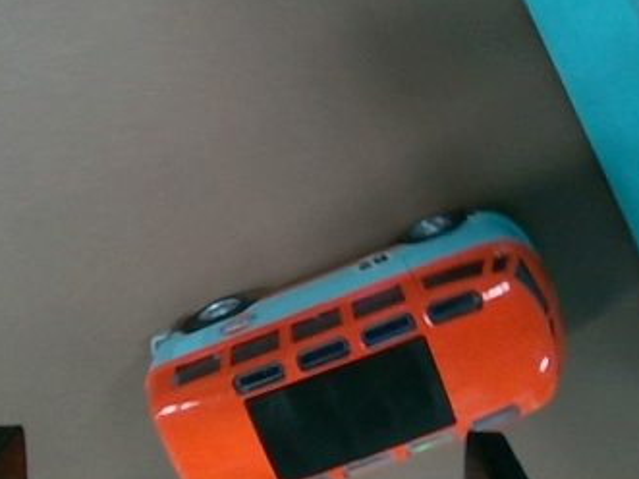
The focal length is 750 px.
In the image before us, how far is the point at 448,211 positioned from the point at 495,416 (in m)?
0.067

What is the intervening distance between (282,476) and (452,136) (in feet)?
0.372

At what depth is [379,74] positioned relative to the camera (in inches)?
9.04

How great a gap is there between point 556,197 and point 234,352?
4.52 inches

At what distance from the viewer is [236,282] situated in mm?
246

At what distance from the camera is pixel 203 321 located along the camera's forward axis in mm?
236

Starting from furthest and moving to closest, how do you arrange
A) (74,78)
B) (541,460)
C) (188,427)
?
(541,460) > (74,78) > (188,427)

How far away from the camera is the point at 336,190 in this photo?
239mm

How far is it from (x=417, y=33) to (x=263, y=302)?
96mm

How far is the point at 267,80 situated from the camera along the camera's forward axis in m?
0.228

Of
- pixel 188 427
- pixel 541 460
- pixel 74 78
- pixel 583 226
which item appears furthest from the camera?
pixel 541 460

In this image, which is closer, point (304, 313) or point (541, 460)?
point (304, 313)

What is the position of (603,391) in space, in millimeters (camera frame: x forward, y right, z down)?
(263, 97, 52)

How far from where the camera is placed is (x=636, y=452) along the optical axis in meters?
0.269

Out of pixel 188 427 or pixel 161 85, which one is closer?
pixel 188 427

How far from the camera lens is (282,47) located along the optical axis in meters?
0.226

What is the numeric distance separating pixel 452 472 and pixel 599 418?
0.177 ft

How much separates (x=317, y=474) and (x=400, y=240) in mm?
77

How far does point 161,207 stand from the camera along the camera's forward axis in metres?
0.238

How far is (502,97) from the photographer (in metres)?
0.233

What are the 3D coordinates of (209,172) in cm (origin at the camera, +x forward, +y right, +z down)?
(23.6, -3.5, -2.1)

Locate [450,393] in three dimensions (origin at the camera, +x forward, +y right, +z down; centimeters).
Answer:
(20.2, 3.5, 4.0)
